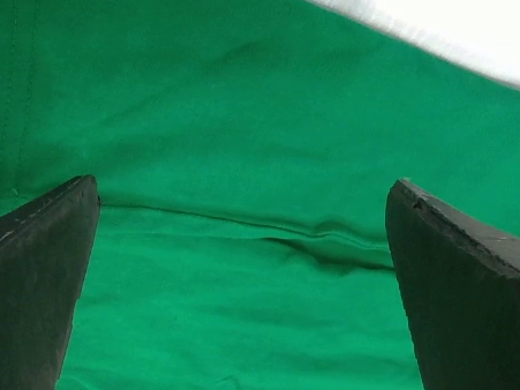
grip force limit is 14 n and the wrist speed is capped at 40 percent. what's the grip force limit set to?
14 n

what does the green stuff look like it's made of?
it looks like a soft woven or knitted fabric, maybe cotton.

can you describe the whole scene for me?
a green piece of fabric fills most of the view, with a fold or seam running across it and a few wrinkles. a white area shows at the top right corner. two dark gripper fingers come in from the left and right edges, with a gap between them.

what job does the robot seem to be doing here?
it seems to be handling a piece of cloth, maybe to fold it or smooth it out, though the photo alone doesn't make that certain.

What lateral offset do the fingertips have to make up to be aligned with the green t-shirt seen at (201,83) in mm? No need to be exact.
The lateral move that lines the hand up with the green t-shirt seen at (201,83) is 13mm to the left.

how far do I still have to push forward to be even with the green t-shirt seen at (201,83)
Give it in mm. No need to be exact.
Moving straight along its axis, the tool tip reaches the level of the green t-shirt seen at (201,83) after 51mm.

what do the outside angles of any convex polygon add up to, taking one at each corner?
they always add up to 360 degrees.

